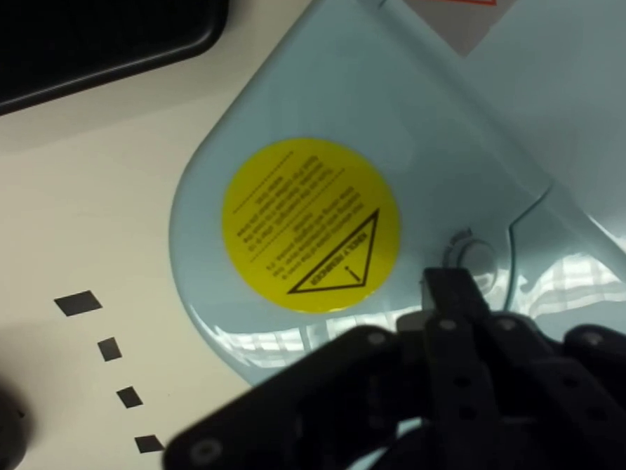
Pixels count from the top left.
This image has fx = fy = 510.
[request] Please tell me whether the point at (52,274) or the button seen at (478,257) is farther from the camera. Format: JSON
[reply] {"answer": "point at (52,274)"}
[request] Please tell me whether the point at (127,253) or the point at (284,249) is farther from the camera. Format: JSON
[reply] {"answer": "point at (127,253)"}
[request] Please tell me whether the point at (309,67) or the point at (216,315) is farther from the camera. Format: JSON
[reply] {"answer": "point at (216,315)"}
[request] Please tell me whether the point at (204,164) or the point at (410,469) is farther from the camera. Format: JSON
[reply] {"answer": "point at (204,164)"}
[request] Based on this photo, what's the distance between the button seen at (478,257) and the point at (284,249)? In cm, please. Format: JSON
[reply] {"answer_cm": 6.8}
